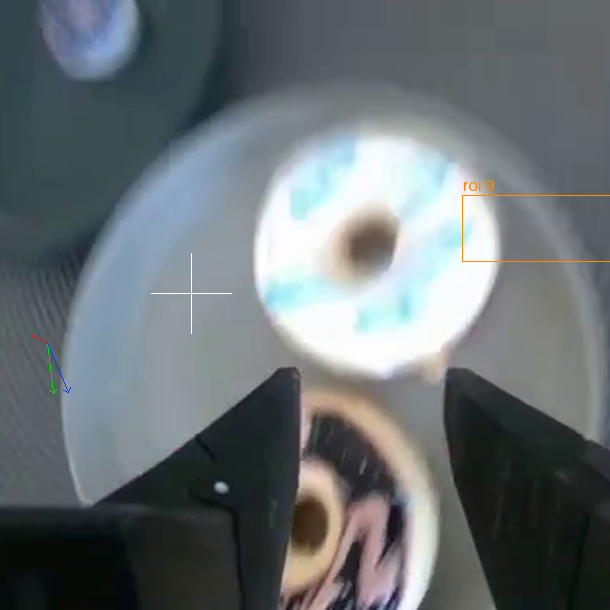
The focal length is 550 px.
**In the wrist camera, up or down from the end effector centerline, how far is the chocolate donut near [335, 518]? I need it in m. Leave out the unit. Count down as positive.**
0.061

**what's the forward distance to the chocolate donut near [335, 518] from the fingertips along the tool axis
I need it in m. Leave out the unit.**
0.035

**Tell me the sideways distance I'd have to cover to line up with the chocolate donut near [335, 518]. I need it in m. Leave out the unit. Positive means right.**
-0.009

